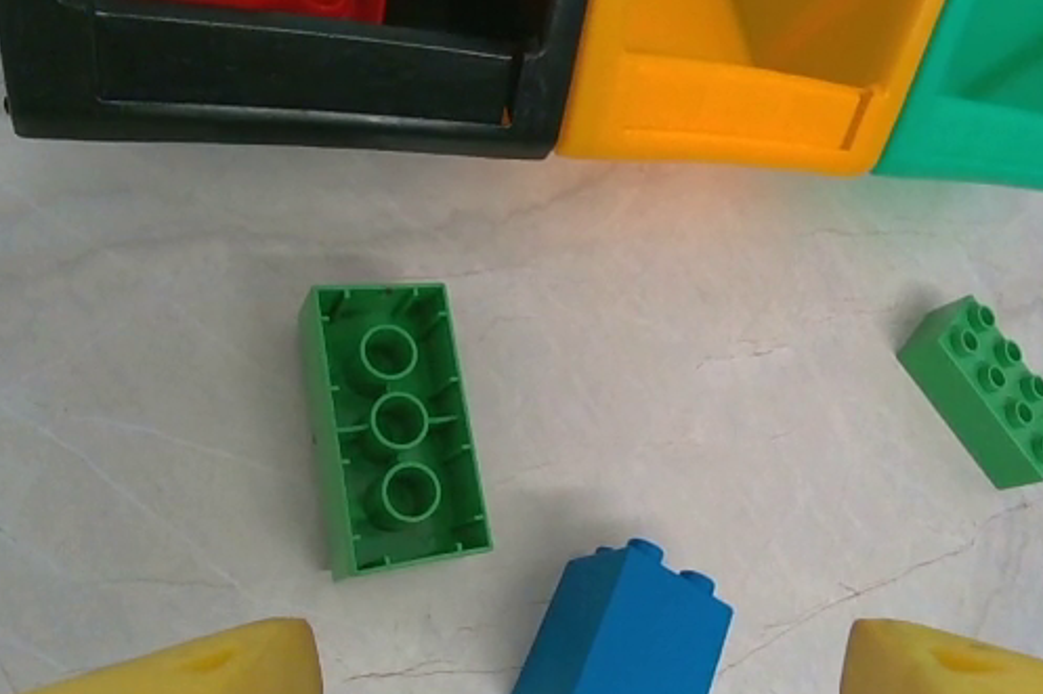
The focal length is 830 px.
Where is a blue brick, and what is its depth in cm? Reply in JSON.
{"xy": [622, 661], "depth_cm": 17.8}
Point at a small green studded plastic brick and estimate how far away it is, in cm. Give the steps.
Location: (999, 409)
Edge pixels: (950, 424), (1025, 367)
Size in pixels = sqrt((1025 - 950)**2 + (424 - 367)**2) = 94 px
Real size ~ 3.5 cm
Depth = focal length * real size / size in pixels = 830 * 3.5 / 94 = 30.9 cm
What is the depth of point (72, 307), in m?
0.18
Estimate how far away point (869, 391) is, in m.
0.29
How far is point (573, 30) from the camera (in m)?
0.20
